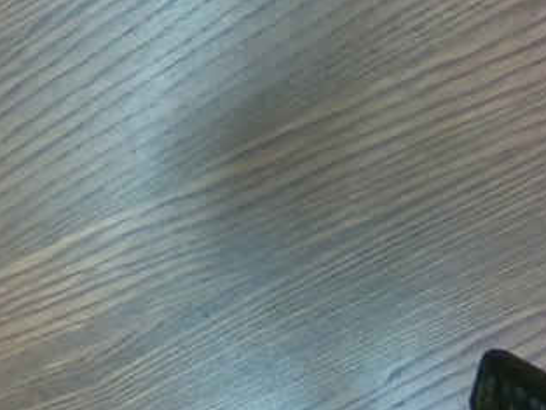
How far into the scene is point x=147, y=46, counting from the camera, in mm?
That's 309 mm.
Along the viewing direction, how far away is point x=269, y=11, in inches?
Depth: 12.2 in.
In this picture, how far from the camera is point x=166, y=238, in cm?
About 33.6 cm.
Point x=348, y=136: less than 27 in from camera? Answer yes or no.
Yes.
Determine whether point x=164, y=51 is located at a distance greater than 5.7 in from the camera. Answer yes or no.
Yes.
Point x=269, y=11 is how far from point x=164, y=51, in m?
It comes to 0.062 m.
